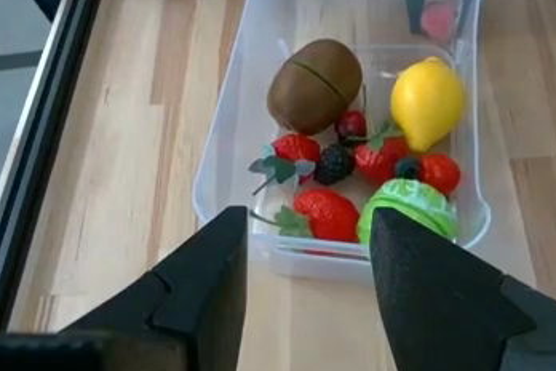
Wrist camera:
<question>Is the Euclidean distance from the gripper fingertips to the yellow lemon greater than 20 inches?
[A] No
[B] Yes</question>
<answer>A</answer>
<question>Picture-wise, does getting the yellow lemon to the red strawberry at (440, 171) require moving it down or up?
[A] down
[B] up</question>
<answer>A</answer>
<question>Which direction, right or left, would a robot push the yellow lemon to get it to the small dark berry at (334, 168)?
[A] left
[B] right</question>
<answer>A</answer>
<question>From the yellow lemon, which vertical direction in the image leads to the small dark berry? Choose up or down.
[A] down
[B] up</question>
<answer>A</answer>
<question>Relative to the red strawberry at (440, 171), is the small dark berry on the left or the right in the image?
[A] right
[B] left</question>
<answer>B</answer>
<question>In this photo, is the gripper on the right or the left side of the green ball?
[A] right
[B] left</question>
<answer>B</answer>
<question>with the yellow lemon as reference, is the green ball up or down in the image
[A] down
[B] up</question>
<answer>A</answer>
